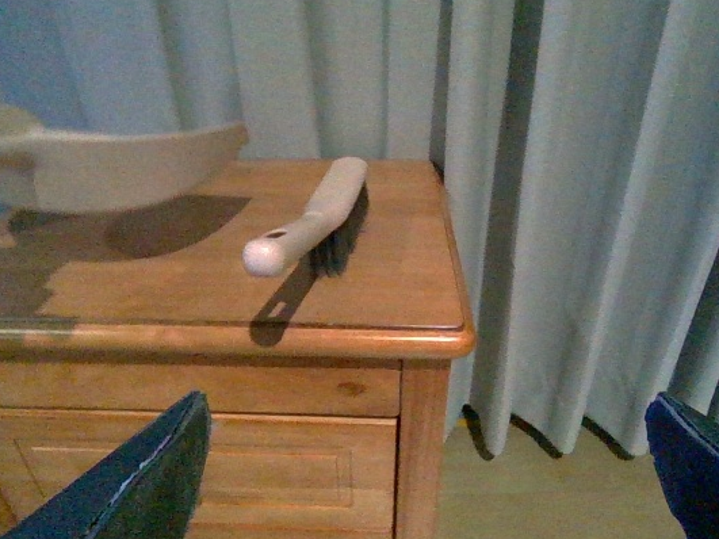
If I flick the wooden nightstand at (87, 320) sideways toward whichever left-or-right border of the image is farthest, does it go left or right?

Right

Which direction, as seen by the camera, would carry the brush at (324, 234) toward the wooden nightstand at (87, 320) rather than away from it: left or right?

Left

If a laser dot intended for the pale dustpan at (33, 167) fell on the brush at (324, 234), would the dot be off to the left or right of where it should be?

Right

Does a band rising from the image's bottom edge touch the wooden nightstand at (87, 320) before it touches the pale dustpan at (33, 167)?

Yes

